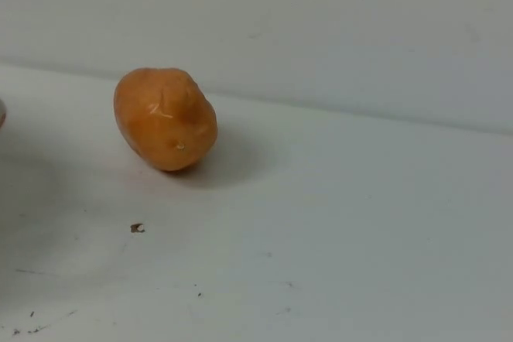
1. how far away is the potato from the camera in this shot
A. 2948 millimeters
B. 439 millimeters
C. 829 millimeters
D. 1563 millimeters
B. 439 millimeters
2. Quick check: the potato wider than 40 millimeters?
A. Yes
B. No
A. Yes
